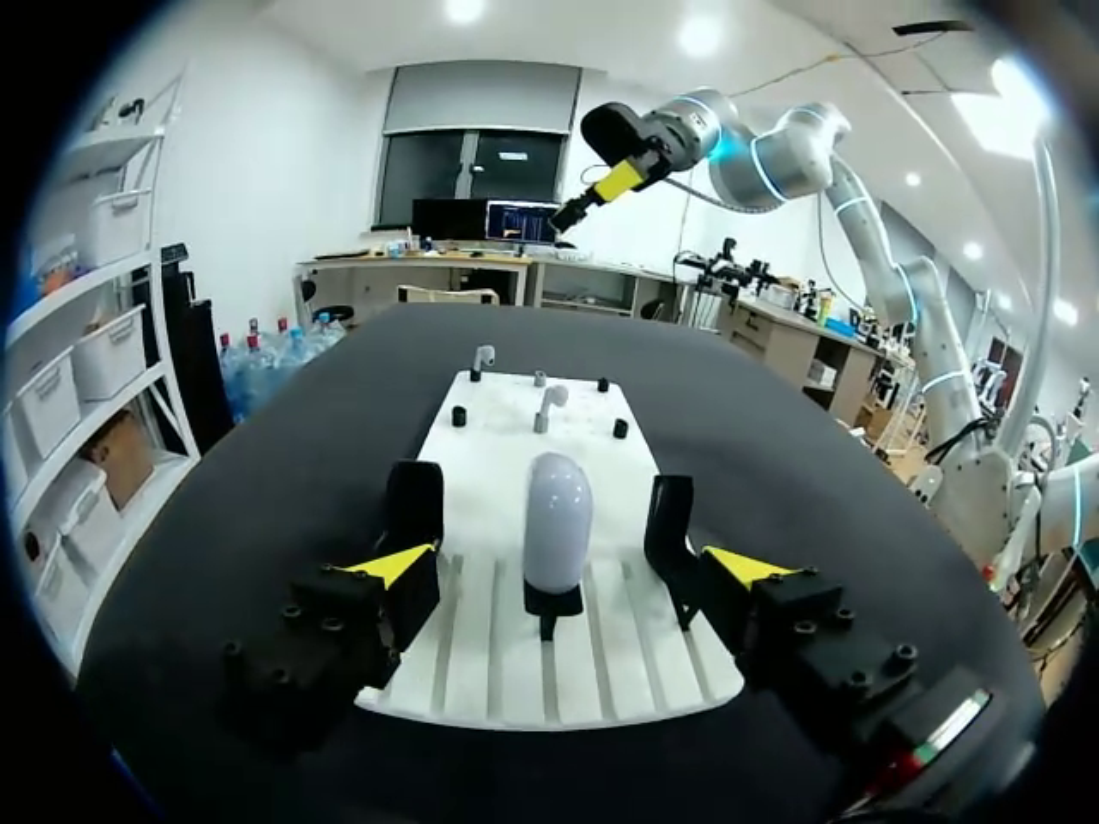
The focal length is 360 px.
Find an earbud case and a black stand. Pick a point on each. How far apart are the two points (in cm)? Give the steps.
Earbud case: at (558, 512), depth: about 11.7 cm
Black stand: at (546, 605), depth: about 11.5 cm
Offset across the image: about 3.5 cm
Depth offset = 11.7 - 11.5 = 0.2 cm
Straight-line distance = sqrt(offset across the image^2 + depth offset^2) = sqrt(3.5^2 + 0.2^2) = 3.5 cm
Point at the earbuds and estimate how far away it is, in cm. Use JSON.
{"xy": [550, 397], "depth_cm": 25.7}
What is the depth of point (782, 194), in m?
0.341
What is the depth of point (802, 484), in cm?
25.3
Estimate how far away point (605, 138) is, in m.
0.306
